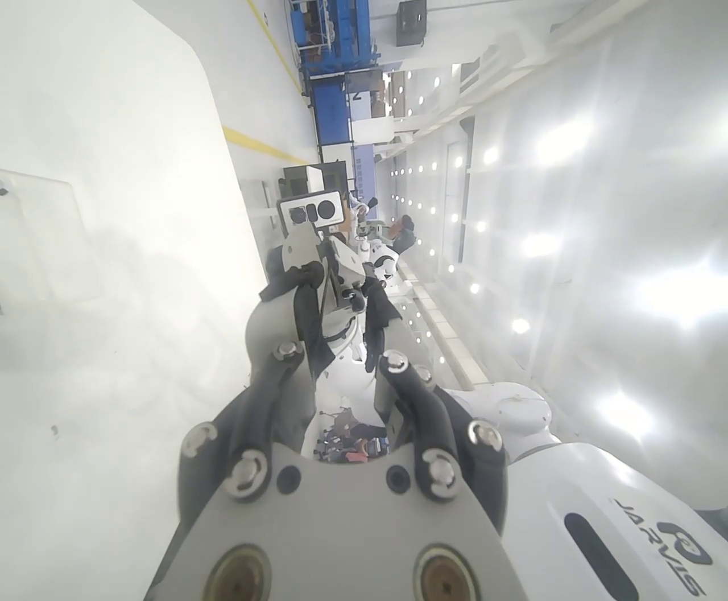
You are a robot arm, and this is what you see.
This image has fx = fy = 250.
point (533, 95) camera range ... 13.3 feet
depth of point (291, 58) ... 14.2 feet
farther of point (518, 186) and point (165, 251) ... point (518, 186)
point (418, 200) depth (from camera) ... 22.6 feet
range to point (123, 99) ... 1.0 feet
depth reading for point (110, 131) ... 0.9 feet
